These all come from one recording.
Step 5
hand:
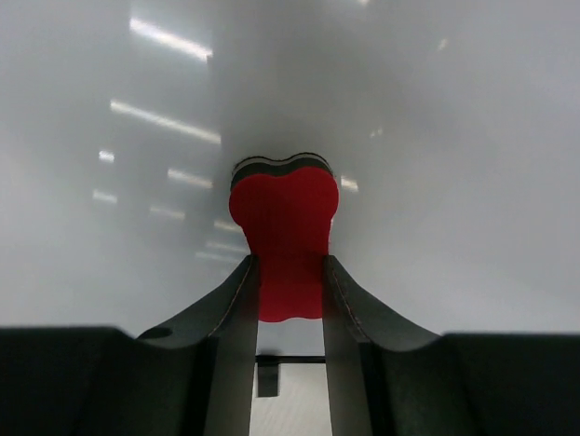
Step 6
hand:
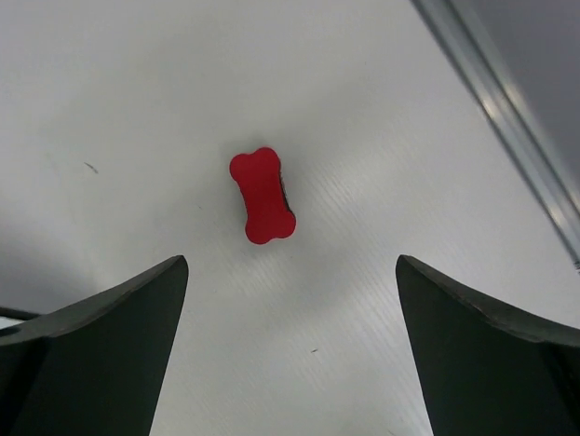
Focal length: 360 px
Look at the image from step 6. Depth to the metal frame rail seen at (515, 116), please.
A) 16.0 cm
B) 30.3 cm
B)
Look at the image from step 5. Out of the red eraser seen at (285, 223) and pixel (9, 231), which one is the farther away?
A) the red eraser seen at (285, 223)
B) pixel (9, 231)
B)
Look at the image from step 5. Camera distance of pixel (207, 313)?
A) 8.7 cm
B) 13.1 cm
A)
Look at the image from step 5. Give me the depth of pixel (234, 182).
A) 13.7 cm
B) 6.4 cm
A)
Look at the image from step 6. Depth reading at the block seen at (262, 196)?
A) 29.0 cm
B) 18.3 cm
A)
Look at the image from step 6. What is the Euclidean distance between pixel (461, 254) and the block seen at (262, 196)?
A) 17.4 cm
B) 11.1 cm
A)
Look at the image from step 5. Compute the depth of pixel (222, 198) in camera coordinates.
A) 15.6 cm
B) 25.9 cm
A)
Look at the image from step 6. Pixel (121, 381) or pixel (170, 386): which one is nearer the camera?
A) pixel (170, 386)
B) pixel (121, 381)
B)
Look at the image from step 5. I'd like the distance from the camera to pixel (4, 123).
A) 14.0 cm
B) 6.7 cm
A)
